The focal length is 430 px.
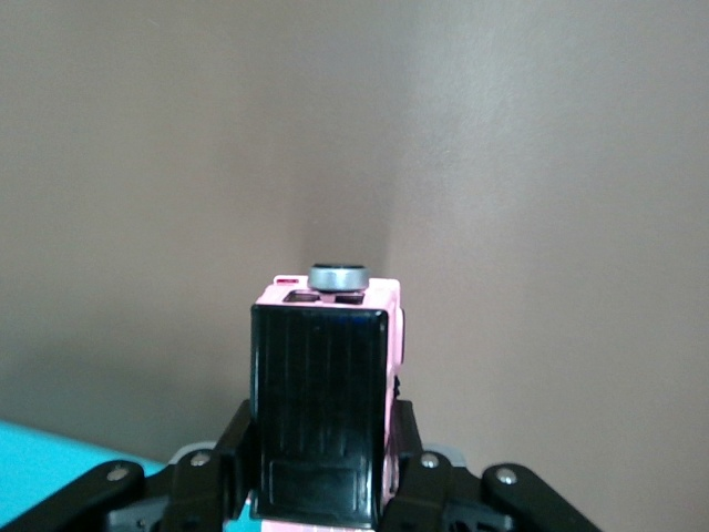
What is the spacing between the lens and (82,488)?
0.103 m

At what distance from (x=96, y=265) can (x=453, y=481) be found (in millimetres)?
245

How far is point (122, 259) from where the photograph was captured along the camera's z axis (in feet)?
0.853

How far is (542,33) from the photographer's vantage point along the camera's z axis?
0.237 meters

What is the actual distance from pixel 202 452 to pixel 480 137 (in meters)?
0.208

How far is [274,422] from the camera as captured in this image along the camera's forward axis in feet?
0.416

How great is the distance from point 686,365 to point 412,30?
0.796 ft

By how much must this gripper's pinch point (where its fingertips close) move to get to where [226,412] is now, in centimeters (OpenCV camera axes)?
(-6.8, 2.8, 9.4)

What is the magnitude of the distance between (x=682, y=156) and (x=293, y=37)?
0.751ft

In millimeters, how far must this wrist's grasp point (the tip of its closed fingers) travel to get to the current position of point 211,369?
121

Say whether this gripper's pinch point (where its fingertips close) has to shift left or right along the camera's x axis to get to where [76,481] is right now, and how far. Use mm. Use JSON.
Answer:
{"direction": "left", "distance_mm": 59}

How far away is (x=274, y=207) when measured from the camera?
252 millimetres

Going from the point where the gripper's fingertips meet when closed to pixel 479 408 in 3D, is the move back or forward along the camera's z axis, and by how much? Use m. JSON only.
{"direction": "forward", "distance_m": 0.082}

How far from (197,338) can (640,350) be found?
0.839 ft

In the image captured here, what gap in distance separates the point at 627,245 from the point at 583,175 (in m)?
0.046

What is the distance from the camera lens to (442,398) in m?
0.247

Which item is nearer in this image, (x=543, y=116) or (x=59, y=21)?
(x=543, y=116)

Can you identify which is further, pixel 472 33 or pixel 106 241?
pixel 106 241

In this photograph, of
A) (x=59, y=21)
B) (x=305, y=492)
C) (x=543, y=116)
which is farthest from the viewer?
(x=59, y=21)

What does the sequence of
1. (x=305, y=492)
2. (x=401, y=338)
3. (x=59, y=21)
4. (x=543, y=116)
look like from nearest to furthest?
(x=305, y=492), (x=401, y=338), (x=543, y=116), (x=59, y=21)

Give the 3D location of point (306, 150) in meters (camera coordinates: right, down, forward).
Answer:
(-0.030, -0.068, 0.249)

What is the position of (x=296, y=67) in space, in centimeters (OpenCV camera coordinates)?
(-3.5, -11.7, 24.8)

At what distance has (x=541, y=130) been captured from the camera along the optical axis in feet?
0.783

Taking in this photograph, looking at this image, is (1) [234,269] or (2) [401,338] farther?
(1) [234,269]

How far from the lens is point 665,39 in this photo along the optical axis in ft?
0.761

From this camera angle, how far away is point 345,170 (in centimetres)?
24.8

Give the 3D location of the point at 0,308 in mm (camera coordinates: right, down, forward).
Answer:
(-224, 26, 267)
